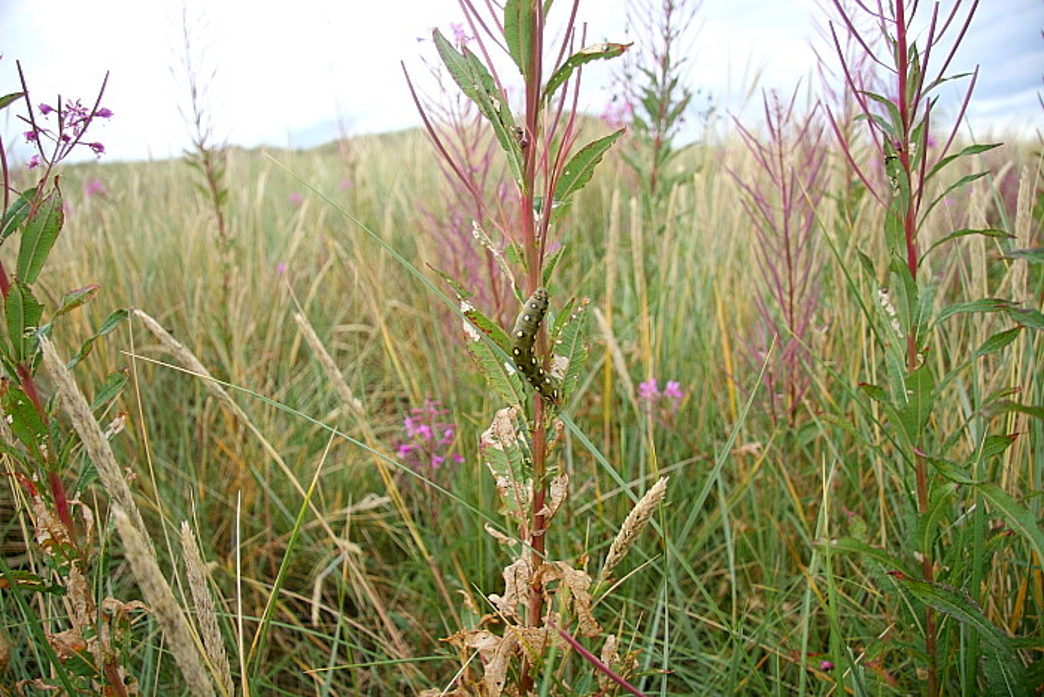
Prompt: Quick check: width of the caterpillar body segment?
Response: The span of the caterpillar body segment from edge to edge is 0.5 inches.

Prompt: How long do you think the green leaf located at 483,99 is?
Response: End to end, the green leaf located at 483,99 spans about 4.3 inches.

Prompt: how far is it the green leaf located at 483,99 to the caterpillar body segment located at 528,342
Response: The estimated distance from the caterpillar body segment located at 528,342 to the green leaf located at 483,99 is 5.8 inches.

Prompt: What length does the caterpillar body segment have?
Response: The span of the caterpillar body segment along its longest direction is 2.3 inches.

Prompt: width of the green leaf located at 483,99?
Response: To grasp the green leaf located at 483,99, the gripper must open about 0.6 inches.

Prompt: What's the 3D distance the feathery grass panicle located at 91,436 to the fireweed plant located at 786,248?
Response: The straight-line distance between the feathery grass panicle located at 91,436 and the fireweed plant located at 786,248 is 30.5 inches.

